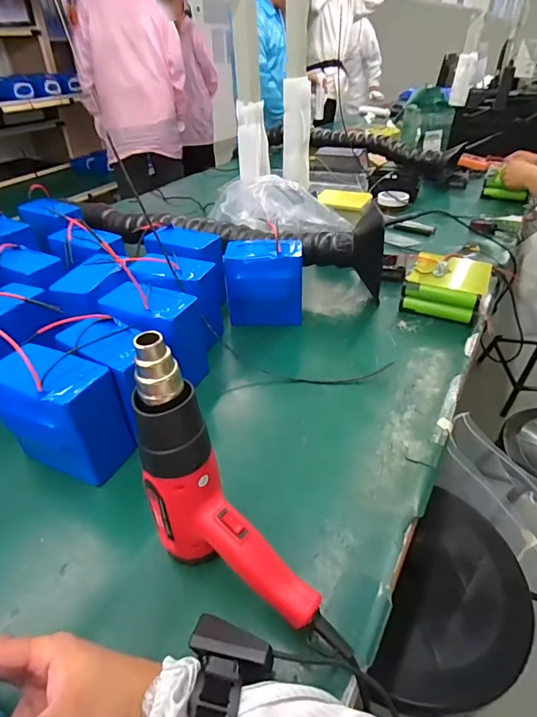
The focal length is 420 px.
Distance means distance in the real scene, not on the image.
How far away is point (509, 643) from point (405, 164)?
152.2 centimetres

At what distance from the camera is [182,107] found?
2.396 metres

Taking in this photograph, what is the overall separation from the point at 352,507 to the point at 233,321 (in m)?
0.433

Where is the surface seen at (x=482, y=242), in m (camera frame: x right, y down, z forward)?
(0.553, -0.299, 1.094)

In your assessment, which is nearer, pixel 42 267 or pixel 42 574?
pixel 42 574

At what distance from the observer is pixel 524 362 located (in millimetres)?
1580

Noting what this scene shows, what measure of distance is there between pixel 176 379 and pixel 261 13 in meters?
2.254

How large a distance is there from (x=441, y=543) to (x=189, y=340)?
480 mm

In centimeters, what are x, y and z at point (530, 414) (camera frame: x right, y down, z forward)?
(62.3, 13.4, 100.5)

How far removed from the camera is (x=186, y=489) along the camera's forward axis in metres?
0.384

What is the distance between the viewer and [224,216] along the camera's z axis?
95.7 centimetres

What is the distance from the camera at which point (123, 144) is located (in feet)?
7.864

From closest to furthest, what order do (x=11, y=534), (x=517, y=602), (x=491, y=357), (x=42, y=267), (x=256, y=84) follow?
(x=11, y=534), (x=517, y=602), (x=42, y=267), (x=256, y=84), (x=491, y=357)

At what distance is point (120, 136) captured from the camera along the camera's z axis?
2.372 meters

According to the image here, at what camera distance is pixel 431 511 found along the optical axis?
65.2 cm

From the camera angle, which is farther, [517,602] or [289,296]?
[289,296]

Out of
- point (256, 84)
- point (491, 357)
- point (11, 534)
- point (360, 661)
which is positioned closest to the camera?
point (360, 661)

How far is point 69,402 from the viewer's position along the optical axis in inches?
18.36

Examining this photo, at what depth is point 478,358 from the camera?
1.751 metres

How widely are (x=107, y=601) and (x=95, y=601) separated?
12mm

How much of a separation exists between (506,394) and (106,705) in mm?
1728

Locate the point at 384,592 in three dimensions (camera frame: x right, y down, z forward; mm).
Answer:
(117, 236, 427)

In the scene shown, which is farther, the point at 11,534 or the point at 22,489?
the point at 22,489
